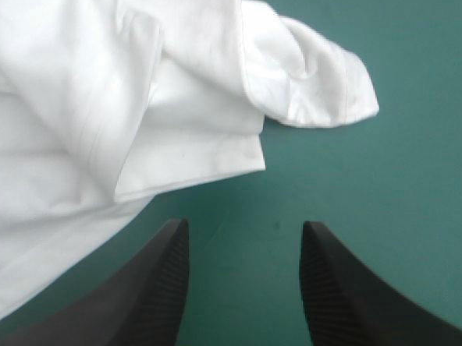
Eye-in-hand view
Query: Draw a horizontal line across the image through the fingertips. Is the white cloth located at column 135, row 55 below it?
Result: no
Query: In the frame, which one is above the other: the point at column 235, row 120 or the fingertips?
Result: the point at column 235, row 120
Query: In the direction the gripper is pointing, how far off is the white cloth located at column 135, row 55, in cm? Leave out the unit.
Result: 9.5
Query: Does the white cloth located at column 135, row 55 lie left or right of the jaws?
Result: left
